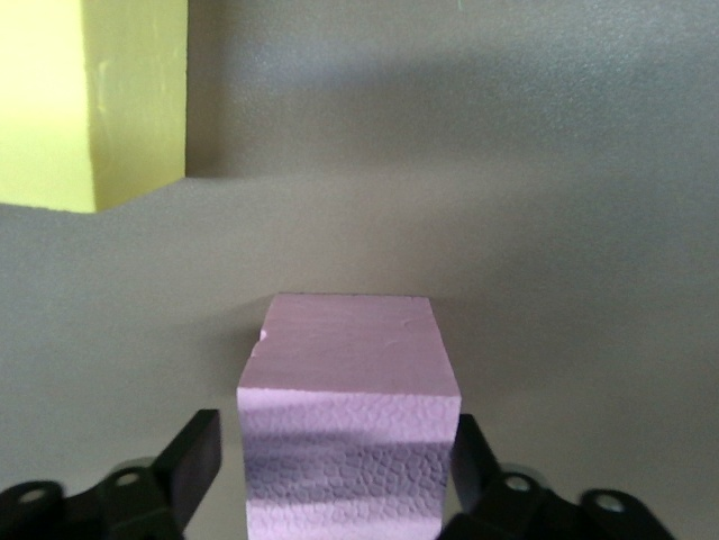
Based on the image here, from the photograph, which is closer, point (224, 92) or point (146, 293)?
point (224, 92)

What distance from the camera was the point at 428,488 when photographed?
0.417 ft

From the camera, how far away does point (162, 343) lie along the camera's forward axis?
0.18 m

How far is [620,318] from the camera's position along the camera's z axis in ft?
0.59

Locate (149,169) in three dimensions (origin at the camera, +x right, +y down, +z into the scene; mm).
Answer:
(-61, -30, 124)

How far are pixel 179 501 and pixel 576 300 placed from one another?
0.16 metres

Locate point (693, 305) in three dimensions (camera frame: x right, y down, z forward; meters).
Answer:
(0.136, 0.013, 0.177)

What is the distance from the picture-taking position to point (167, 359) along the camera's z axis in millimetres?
180

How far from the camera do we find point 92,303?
171 millimetres

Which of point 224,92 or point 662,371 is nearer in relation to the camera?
point 224,92

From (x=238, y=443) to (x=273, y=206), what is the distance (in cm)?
11.1

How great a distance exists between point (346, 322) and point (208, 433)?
0.190 feet

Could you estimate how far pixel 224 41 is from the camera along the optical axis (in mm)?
139

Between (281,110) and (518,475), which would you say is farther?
(281,110)

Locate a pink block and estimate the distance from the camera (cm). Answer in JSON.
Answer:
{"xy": [351, 371], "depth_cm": 12.4}

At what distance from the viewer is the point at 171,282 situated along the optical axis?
168 millimetres

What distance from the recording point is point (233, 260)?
166 millimetres

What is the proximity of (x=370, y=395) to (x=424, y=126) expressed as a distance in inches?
3.63
